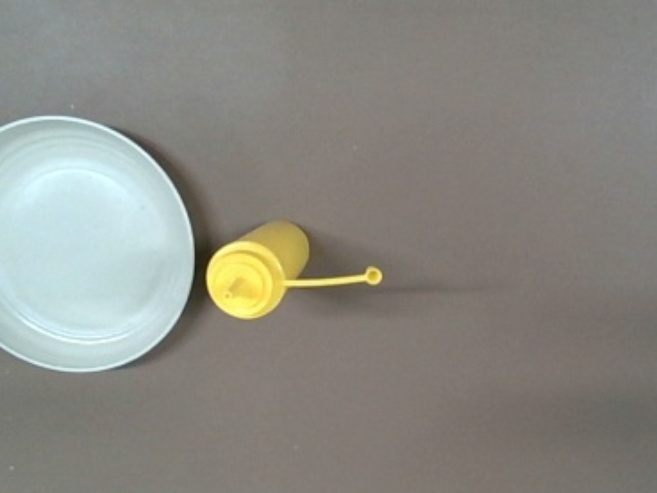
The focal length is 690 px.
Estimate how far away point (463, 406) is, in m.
0.578
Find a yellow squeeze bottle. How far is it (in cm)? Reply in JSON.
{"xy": [254, 268], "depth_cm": 40.3}
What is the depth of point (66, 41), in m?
0.518
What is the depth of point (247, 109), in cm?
52.8
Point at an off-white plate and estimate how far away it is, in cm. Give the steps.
Pixel: (63, 233)
Edges: (66, 118), (66, 370)
Apparent size = 370 − 118 = 252 px
Real size ≈ 19.7 cm
Distance from the camera = focal length × real size / apparent size = 690 × 19.7 / 252 = 53.9 cm
